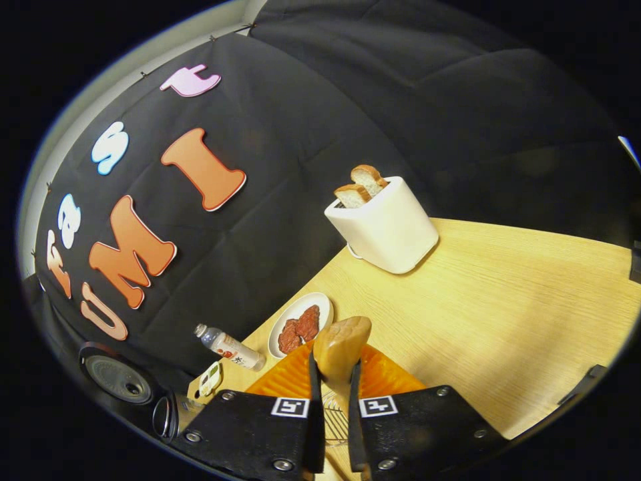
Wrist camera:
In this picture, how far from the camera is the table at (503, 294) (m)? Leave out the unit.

0.183

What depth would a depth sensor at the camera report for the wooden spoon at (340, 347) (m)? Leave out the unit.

0.096

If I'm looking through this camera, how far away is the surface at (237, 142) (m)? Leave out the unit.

0.553

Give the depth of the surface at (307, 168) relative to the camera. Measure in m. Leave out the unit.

0.628

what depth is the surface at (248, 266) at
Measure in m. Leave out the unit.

0.633

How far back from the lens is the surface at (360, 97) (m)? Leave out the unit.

0.544

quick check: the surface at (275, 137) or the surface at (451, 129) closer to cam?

surface at (451, 129)

